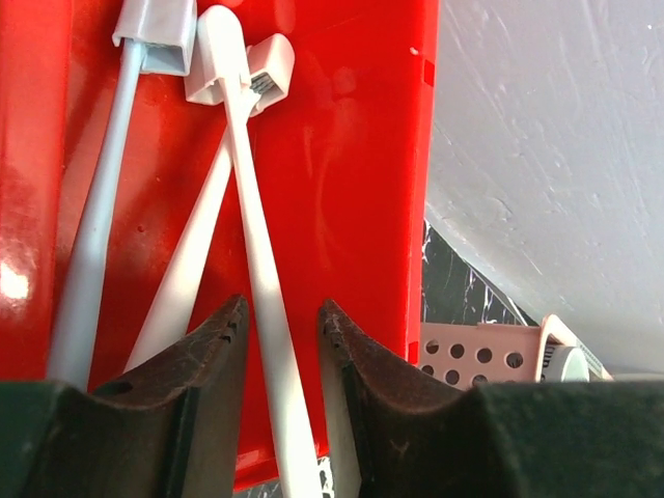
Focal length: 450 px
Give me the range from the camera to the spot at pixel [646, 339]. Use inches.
18.6in.
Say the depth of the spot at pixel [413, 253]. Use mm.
143mm.
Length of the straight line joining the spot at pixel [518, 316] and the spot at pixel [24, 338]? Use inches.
18.2in.
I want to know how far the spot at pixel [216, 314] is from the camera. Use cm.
12.1cm.
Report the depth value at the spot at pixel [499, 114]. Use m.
0.223m.
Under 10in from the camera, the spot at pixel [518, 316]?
No.
